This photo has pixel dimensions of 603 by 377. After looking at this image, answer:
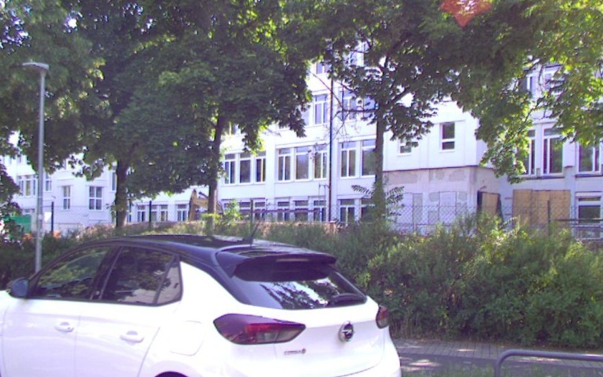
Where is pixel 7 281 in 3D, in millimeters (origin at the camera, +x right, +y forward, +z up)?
(-2232, 5200, -674)

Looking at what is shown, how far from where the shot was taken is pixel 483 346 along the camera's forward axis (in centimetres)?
1034

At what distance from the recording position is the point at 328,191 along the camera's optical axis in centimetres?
5536

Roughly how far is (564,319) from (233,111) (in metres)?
6.50

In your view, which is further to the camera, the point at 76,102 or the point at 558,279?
the point at 76,102

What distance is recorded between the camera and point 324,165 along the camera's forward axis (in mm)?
55714

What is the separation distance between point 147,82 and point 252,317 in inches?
422

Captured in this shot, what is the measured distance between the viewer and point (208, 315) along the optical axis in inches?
152

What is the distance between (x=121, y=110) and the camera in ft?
45.4

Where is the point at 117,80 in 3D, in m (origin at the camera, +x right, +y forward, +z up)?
(-4.04, 15.40, 2.27)

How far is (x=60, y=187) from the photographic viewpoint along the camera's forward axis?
75.2 metres

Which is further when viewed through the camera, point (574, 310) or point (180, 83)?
point (180, 83)

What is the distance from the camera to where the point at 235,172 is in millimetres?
62633

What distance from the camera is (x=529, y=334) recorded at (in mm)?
10678

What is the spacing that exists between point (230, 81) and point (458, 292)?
5911 millimetres

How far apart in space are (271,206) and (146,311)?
5519cm

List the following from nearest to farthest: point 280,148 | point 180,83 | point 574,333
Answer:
1. point 574,333
2. point 180,83
3. point 280,148

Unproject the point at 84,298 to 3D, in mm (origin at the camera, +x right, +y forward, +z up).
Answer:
(-1455, 4639, -707)

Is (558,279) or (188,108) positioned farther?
(188,108)

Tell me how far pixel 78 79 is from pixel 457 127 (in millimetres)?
33209

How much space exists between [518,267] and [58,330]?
27.3 feet

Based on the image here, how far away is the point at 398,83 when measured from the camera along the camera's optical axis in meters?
14.4

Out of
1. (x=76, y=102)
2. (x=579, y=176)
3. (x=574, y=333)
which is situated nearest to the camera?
(x=574, y=333)
